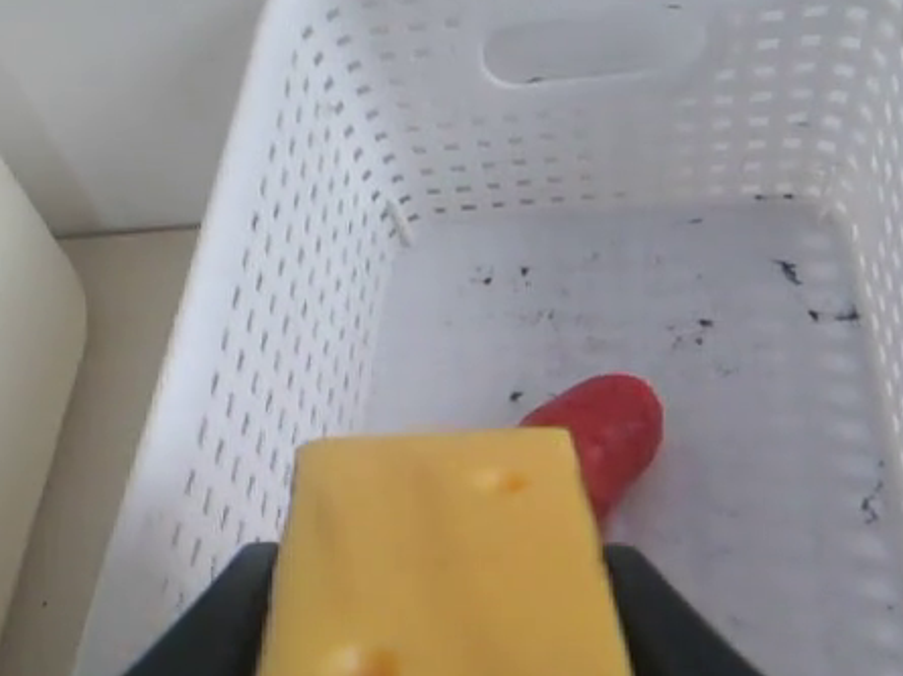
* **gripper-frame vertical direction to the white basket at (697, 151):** up
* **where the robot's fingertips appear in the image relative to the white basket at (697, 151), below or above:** below
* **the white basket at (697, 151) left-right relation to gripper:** right
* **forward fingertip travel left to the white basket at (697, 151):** 6.5 in
